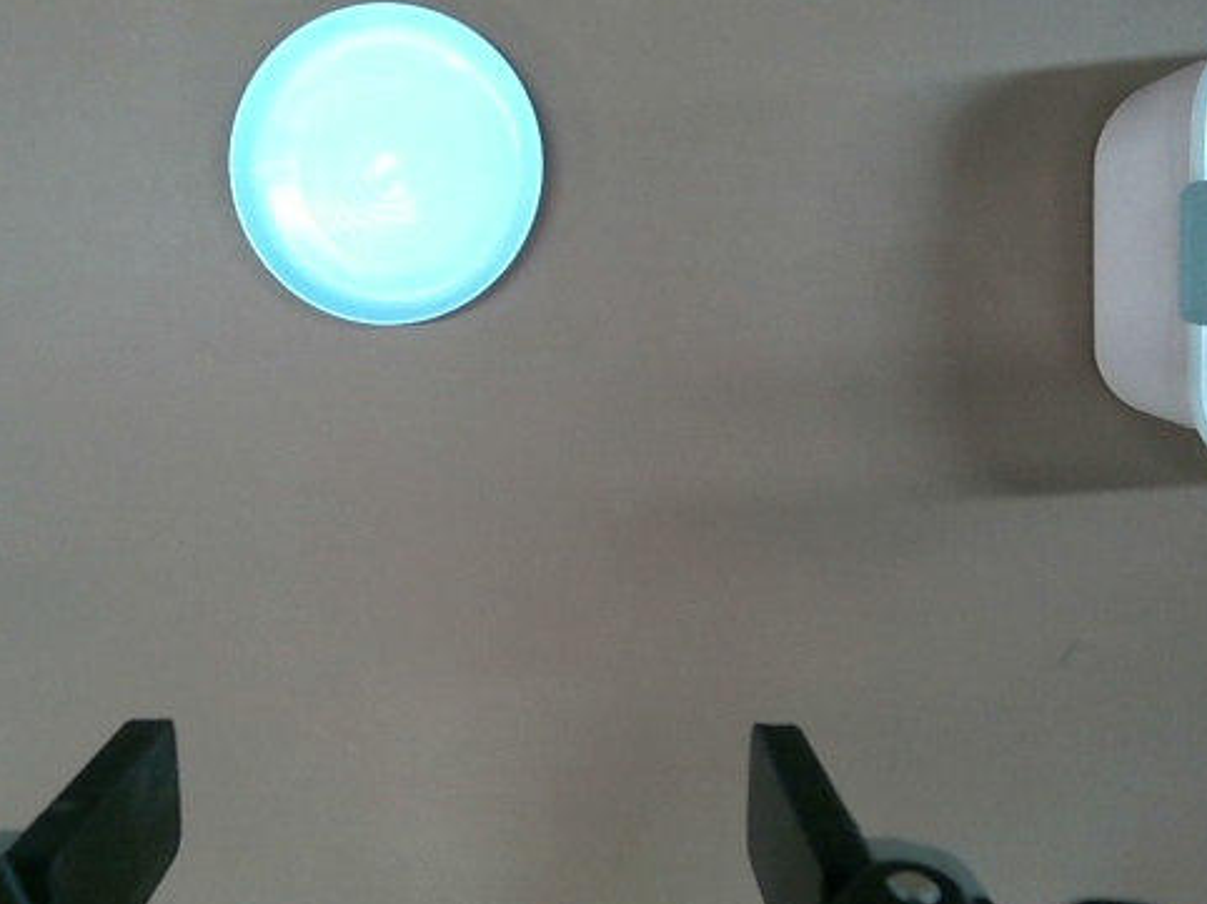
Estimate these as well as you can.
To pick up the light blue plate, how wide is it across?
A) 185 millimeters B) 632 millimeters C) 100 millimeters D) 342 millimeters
A)
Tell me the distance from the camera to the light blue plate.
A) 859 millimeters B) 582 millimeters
B)
